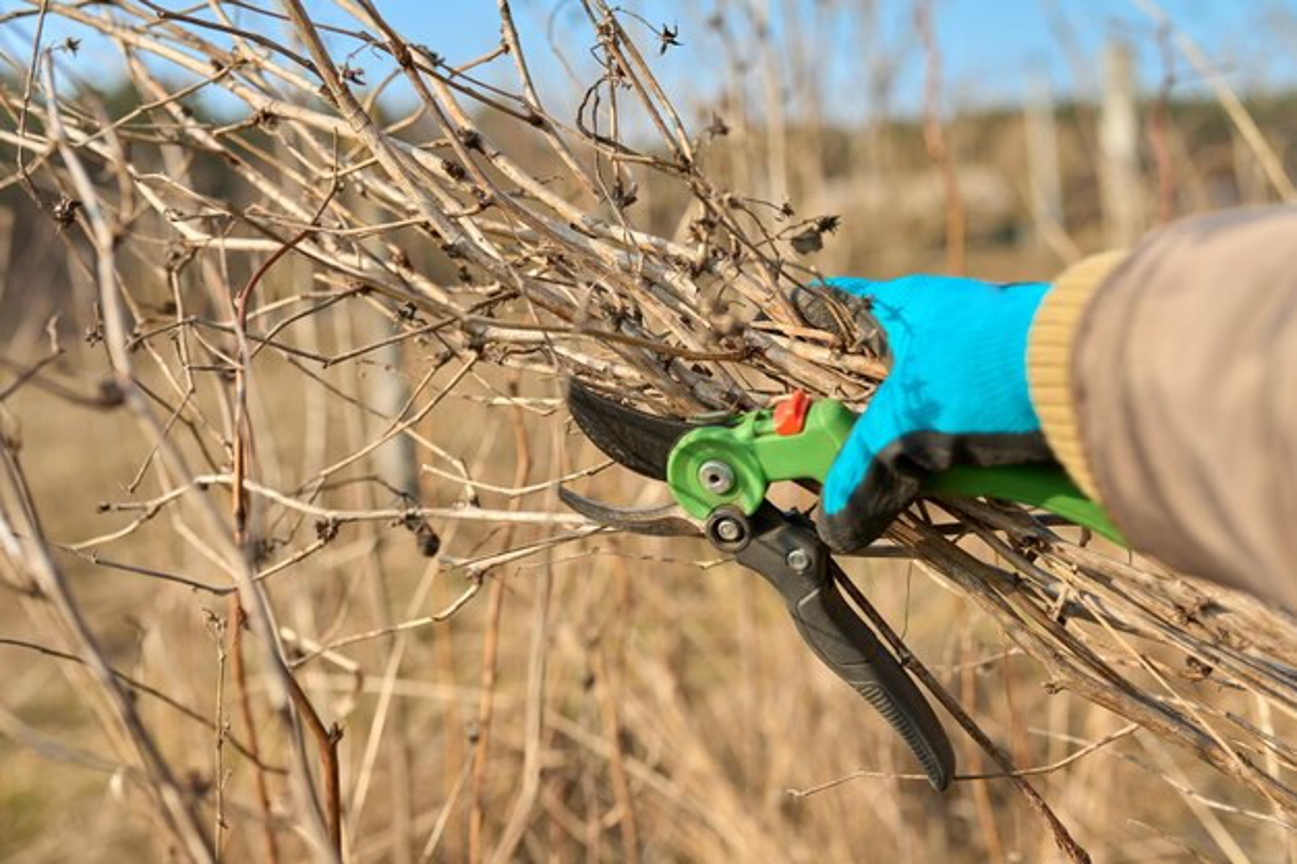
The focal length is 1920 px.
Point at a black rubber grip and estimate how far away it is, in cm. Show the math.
Position in the image: (844, 637)
Edges: (755, 514), (952, 775)
Size in the image = √((952 − 755)² + (775 − 514)²) = 327 px
True size ≈ 12.2 cm
Depth = focal length × true size / size in the image = 1920 × 12.2 / 327 = 71.6 cm
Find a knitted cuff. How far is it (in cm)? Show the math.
Position in the image: (1059, 361)
Edges: (1074, 264), (1076, 483)
Size in the image = √((1076 − 1074)² + (483 − 264)²) = 219 px
True size ≈ 7.2 cm
Depth = focal length × true size / size in the image = 1920 × 7.2 / 219 = 63.1 cm
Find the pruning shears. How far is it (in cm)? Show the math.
Position in the image: (792, 541)
Edges: (568, 396), (1115, 537)
Size in the image = √((1115 − 568)² + (537 − 396)²) = 565 px
True size ≈ 20.8 cm
Depth = focal length × true size / size in the image = 1920 × 20.8 / 565 = 70.7 cm
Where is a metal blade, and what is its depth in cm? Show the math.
Position in the image: (635, 516)
Edges: (560, 498), (701, 531)
Size in the image = √((701 − 560)² + (531 − 498)²) = 145 px
True size ≈ 5.5 cm
Depth = focal length × true size / size in the image = 1920 × 5.5 / 145 = 72.8 cm
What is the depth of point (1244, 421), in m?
0.58
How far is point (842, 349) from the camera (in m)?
0.72
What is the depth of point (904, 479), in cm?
66.1
